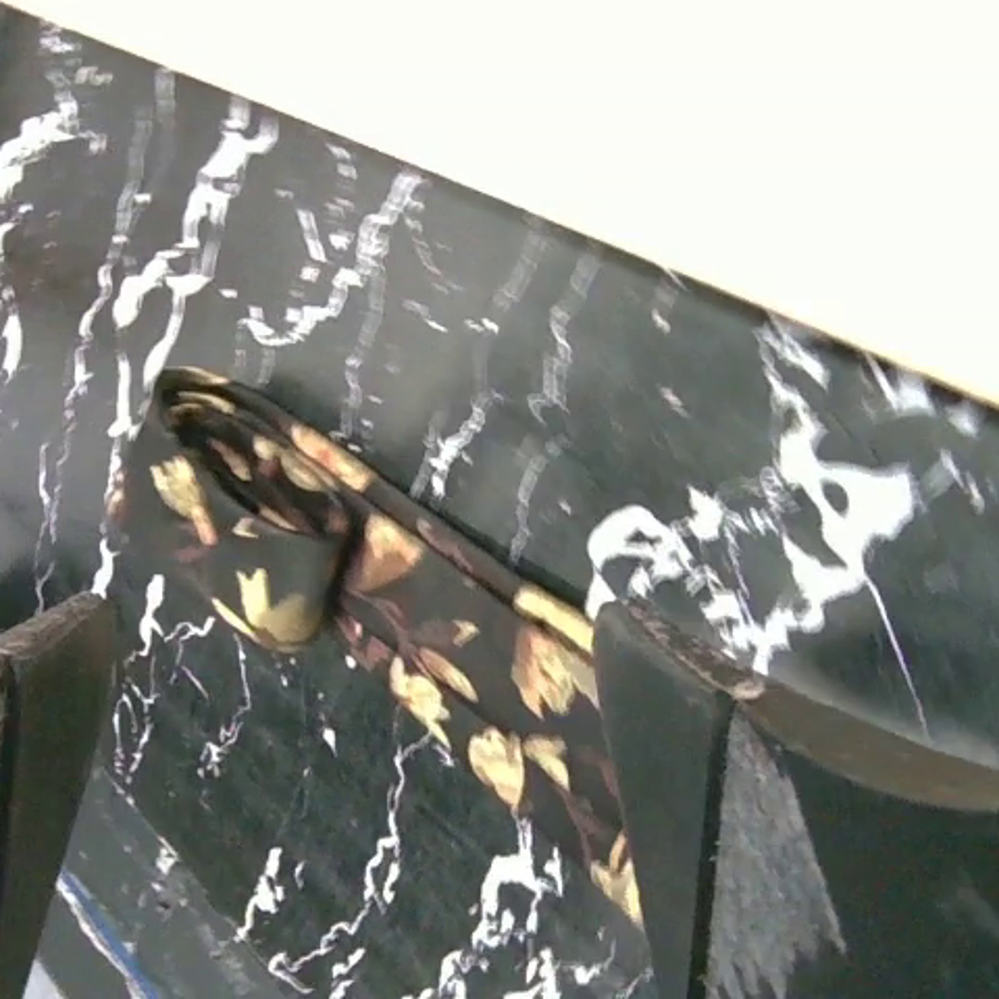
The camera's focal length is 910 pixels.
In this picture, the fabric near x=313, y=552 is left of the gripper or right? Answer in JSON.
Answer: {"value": "left"}
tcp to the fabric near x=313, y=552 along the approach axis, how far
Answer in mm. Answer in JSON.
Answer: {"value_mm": 68}
